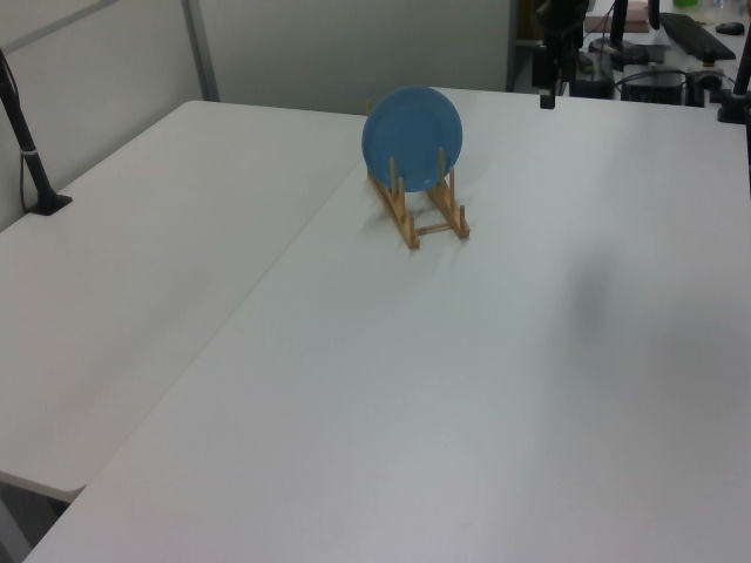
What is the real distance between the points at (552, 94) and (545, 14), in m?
0.12
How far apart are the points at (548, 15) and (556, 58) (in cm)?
6.6
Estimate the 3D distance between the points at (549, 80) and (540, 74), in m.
0.03
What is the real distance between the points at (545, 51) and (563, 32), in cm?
5.7
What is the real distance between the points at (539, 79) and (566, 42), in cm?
6.2
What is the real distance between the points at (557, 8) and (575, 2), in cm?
2.5
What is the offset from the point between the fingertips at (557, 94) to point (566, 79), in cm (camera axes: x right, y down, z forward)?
2.0, -3.1, 2.6
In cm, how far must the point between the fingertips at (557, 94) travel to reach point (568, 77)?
4.5
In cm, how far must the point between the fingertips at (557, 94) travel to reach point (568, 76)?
4.5
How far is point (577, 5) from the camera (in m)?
0.99
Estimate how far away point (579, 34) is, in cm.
109.6
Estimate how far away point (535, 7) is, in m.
1.01
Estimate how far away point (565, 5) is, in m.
0.98
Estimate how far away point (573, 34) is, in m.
1.05
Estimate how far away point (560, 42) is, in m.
1.03
